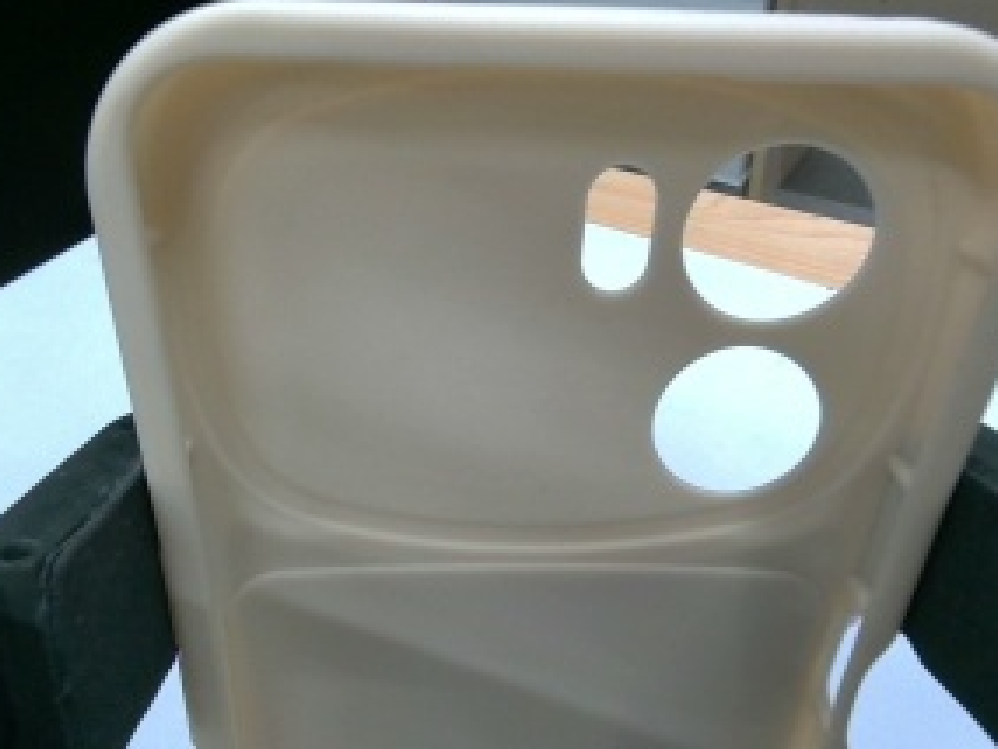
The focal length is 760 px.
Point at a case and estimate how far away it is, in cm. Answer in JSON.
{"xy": [460, 491], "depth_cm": 8.2}
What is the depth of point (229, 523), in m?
0.083
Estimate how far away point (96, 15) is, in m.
1.139
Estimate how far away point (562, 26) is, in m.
0.059
